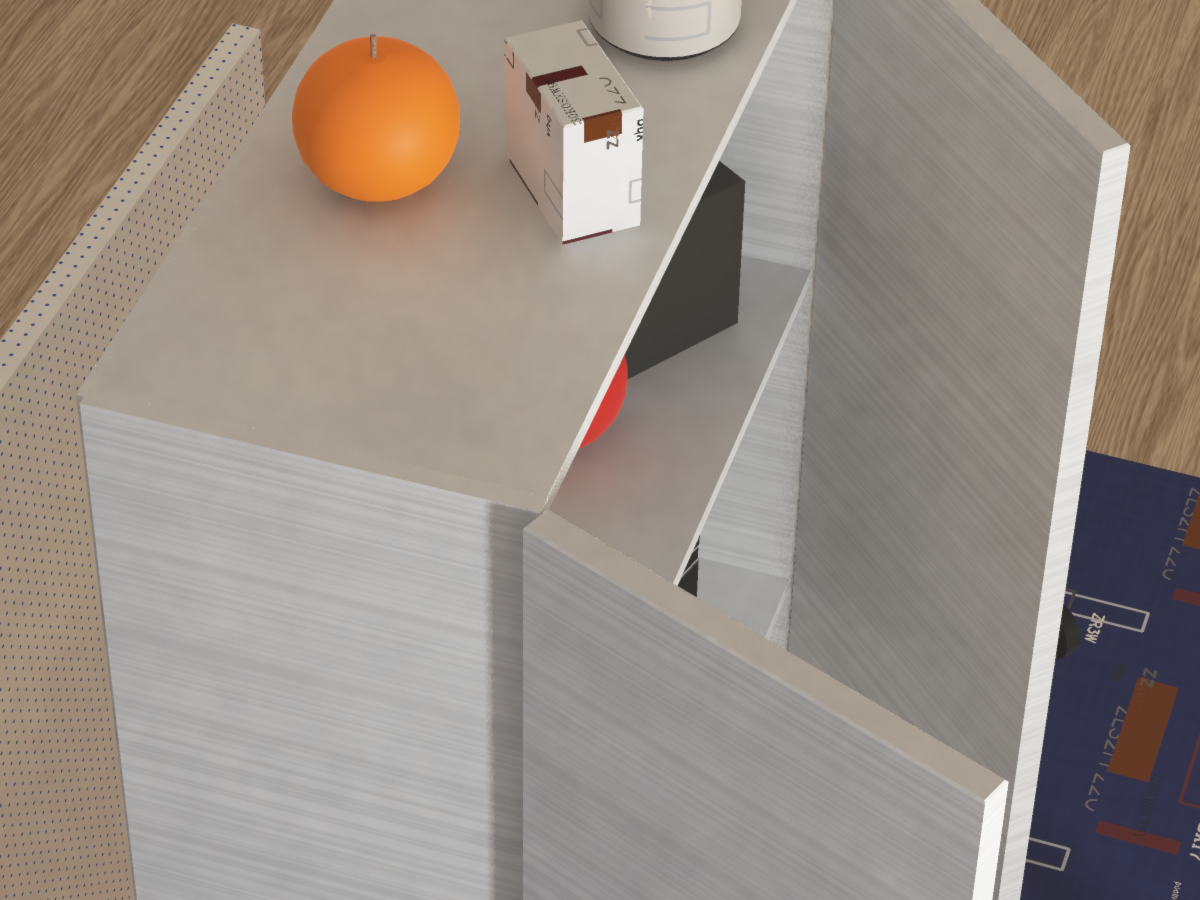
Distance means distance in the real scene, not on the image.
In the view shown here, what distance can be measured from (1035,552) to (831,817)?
1.303 ft

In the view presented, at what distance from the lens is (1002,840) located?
1775 millimetres

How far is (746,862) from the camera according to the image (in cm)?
132.7

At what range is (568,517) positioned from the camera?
1.621 m

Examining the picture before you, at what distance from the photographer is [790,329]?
1783 mm

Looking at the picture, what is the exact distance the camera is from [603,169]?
140.7cm

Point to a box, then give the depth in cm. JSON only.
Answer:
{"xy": [573, 131], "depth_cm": 138.8}

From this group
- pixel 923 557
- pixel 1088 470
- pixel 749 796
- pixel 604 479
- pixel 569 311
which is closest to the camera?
pixel 749 796

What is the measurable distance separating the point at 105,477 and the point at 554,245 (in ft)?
0.668

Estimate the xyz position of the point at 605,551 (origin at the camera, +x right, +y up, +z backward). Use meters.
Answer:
(0.002, -0.037, -1.297)

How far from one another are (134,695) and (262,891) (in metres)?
0.117

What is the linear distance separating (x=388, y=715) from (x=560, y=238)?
20.4 cm

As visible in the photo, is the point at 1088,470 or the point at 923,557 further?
the point at 1088,470

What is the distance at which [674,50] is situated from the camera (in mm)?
1509

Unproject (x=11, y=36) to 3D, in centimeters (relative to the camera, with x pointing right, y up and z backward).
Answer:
(-65.6, 46.1, -394.5)

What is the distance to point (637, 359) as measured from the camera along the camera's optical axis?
1686 millimetres

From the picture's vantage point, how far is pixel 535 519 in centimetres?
130.9

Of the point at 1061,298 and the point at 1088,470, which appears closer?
the point at 1061,298
